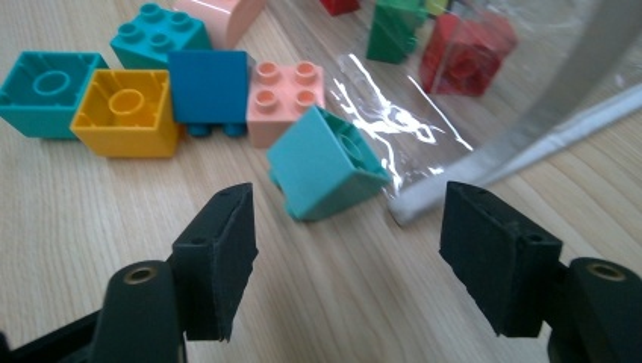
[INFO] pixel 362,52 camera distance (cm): 18
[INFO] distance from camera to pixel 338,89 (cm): 17
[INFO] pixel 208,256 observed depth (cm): 6
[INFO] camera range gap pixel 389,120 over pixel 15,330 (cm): 5
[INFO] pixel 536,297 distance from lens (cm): 7
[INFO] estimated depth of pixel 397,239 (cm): 13
